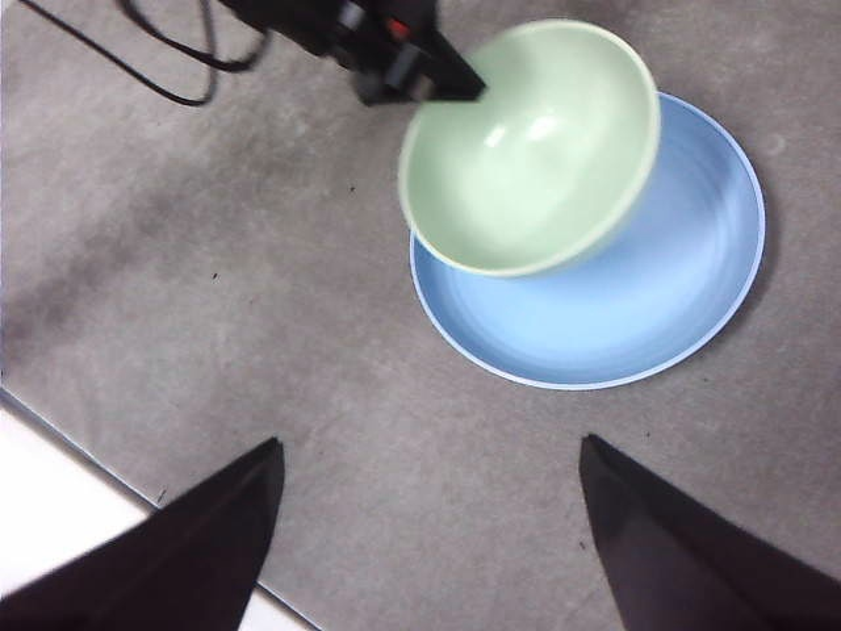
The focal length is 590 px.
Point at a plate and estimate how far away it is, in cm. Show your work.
Location: (616, 304)
Edges: (455, 348), (758, 179)
Size in pixels = sqrt((758 - 455)**2 + (348 - 179)**2) = 347 px
Real size ~ 19.1 cm
Distance = focal length * real size / size in pixels = 590 * 19.1 / 347 = 32.5 cm
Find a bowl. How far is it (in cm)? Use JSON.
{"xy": [531, 146], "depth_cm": 34.9}
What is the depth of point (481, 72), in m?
0.34
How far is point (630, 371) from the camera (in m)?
0.32
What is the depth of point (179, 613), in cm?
8.2
